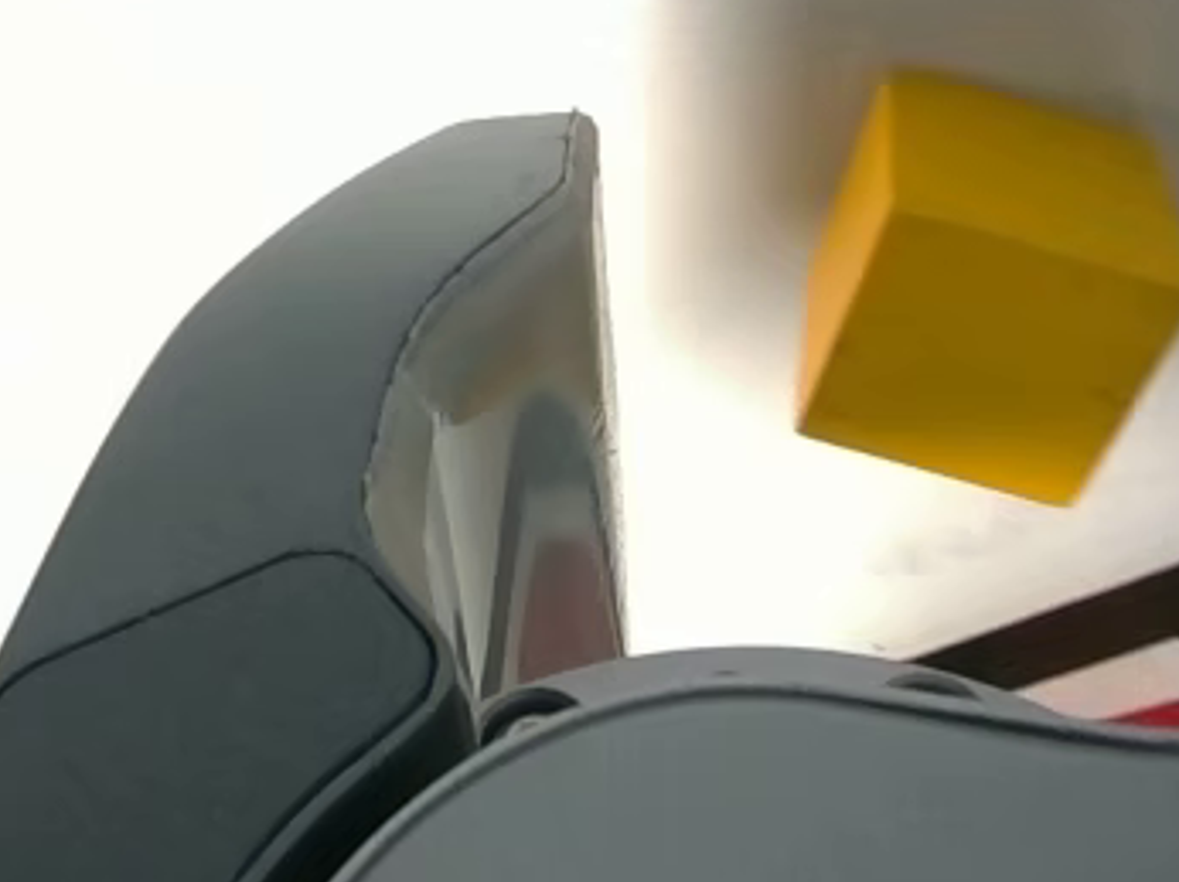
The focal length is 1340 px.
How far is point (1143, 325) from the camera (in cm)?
16.6
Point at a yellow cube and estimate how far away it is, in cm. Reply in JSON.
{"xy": [1003, 280], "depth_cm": 16.6}
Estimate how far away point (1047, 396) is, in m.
0.174
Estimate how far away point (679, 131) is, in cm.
20.8
